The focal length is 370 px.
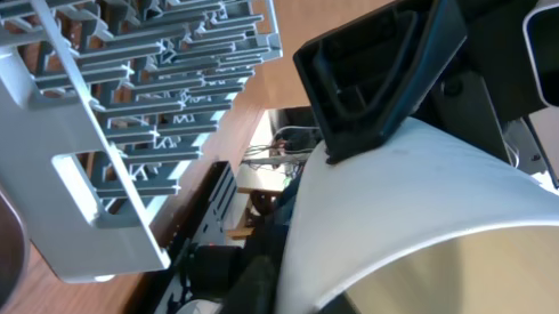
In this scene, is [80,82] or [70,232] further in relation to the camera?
[70,232]

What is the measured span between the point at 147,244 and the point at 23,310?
0.338 ft

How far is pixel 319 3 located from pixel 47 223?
0.678 metres

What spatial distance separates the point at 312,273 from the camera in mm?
73

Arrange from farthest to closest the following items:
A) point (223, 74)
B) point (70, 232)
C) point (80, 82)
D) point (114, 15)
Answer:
point (223, 74) > point (114, 15) > point (70, 232) > point (80, 82)

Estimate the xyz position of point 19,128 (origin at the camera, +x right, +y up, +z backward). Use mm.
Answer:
(-159, 18, -227)

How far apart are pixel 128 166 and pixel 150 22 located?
0.172 m

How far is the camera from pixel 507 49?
0.544 feet

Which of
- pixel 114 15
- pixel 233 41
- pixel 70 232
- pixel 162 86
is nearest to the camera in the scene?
pixel 70 232

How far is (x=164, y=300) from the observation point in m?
0.407

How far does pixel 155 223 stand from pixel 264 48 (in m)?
0.354

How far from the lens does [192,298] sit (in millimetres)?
444

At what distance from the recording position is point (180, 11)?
0.475 metres

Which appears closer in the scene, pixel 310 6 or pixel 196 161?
pixel 196 161

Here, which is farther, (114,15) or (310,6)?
(310,6)

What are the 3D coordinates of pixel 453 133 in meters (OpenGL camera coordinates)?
(0.075, 0.010, -0.157)

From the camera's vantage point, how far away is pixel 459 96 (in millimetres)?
152

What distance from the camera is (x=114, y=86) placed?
375mm

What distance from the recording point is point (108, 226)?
0.268 metres

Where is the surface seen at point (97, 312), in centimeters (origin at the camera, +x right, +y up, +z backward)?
(-16.6, -14.2, -34.4)

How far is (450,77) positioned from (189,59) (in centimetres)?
40.2

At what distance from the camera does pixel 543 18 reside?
136mm

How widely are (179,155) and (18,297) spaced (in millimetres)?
166
